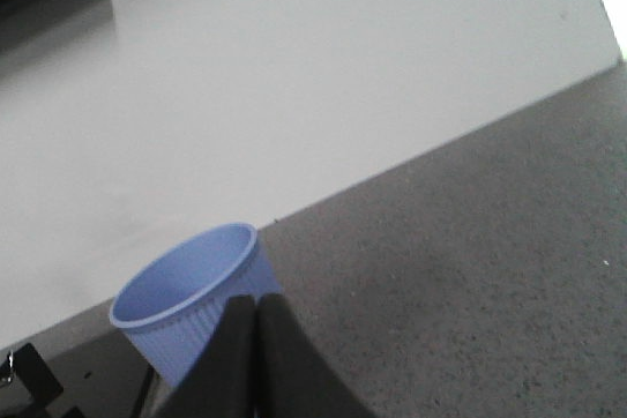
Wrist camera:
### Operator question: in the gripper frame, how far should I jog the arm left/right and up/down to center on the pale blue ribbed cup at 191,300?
It's 0.030 meters left and 0.064 meters down.

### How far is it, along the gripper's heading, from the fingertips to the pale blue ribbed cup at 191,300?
0.115 meters along the approach axis.

